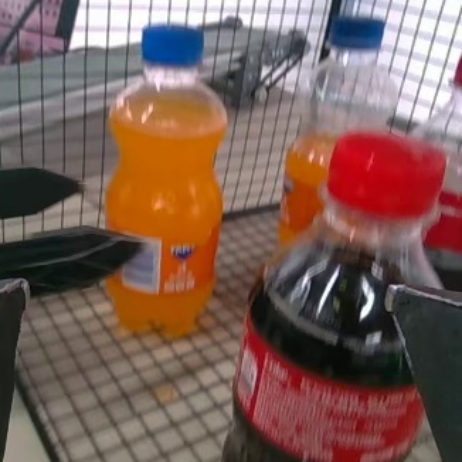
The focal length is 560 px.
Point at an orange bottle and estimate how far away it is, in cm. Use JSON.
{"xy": [167, 122], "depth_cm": 26.4}
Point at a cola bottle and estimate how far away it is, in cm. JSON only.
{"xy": [325, 398], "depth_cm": 16.7}
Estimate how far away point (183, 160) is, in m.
0.269
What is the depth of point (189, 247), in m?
0.286
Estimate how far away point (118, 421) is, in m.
0.263
